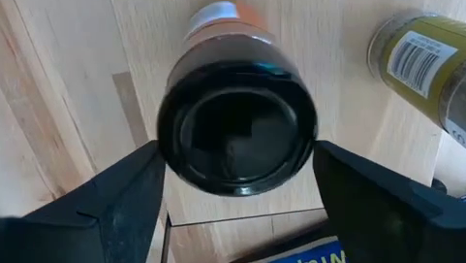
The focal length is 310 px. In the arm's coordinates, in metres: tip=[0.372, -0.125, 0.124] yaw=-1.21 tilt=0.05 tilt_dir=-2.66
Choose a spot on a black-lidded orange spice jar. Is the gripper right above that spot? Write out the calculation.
Black-lidded orange spice jar: at (236, 118)
Where the gripper would land: (241, 152)
Error right in the image: about -0.003 m
Error up in the image: about 0.017 m
Image right, in the arm's axes = (cos(yaw), sin(yaw)) = (cos(-1.21), sin(-1.21)) = (0.353, -0.936)
Image up, in the arm's axes = (-sin(yaw), cos(yaw)) = (0.936, 0.353)
Move = error right * image right + error up * image up = -0.003 * (0.353, -0.936) + 0.017 * (0.936, 0.353) = (0.015, 0.009) m
Target = tip + move = (0.372, -0.125) + (0.015, 0.009) = (0.387, -0.116) m
Distance to move = sqrt(0.015^2 + 0.009^2) = 0.017 m
Lined up (within 0.02 m)? 0.017 < 0.02, so yes
